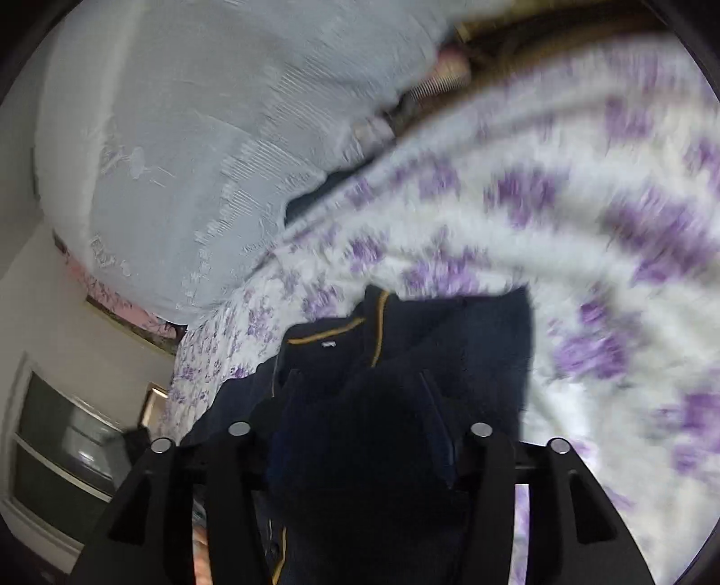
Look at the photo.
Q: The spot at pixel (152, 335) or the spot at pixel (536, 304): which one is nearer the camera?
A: spot at pixel (536, 304)
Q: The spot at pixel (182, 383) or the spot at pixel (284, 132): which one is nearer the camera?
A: spot at pixel (284, 132)
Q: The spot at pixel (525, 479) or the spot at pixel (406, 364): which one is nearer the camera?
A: spot at pixel (525, 479)
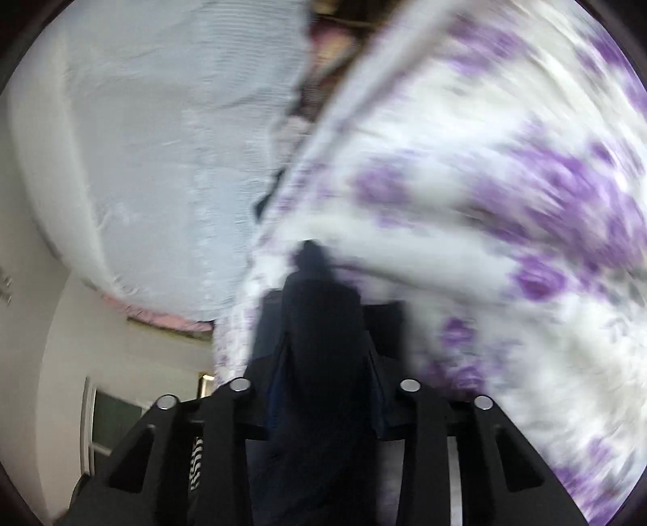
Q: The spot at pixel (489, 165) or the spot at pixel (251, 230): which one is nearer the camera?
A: spot at pixel (489, 165)
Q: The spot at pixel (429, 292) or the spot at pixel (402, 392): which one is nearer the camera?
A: spot at pixel (402, 392)
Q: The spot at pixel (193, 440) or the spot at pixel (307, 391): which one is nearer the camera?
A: spot at pixel (193, 440)
